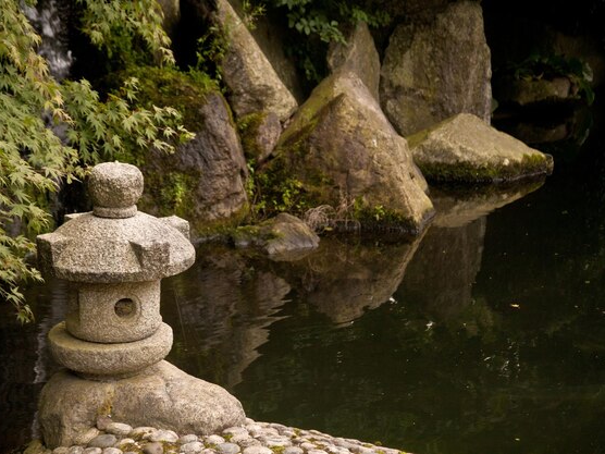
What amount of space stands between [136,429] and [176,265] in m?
1.03

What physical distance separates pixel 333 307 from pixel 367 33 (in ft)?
28.6

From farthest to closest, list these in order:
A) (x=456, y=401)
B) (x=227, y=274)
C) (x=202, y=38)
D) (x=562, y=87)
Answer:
(x=562, y=87) → (x=202, y=38) → (x=227, y=274) → (x=456, y=401)

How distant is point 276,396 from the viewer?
22.5 ft

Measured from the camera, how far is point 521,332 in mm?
8398

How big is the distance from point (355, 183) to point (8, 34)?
19.6 feet

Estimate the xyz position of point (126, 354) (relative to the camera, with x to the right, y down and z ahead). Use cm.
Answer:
(-108, 78, 526)

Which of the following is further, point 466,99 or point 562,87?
point 562,87

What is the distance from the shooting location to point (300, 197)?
1183 centimetres

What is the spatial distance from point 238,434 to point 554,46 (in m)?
21.3

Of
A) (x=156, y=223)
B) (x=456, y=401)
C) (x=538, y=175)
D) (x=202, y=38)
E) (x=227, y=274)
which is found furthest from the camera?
(x=538, y=175)

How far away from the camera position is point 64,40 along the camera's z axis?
426 inches

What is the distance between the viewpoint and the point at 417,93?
17100 mm

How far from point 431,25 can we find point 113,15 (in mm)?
9398

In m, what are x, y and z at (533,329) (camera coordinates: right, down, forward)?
(2.30, 1.02, 8.48)

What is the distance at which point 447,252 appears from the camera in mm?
11135

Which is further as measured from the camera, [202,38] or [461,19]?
[461,19]

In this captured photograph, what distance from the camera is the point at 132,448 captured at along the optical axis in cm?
503

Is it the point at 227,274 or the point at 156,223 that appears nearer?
the point at 156,223

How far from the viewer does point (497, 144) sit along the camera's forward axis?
15195 mm

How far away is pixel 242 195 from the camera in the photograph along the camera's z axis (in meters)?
11.4

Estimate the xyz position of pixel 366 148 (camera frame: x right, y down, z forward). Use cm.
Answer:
(89, -110, 1197)

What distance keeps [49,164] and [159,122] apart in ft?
11.1
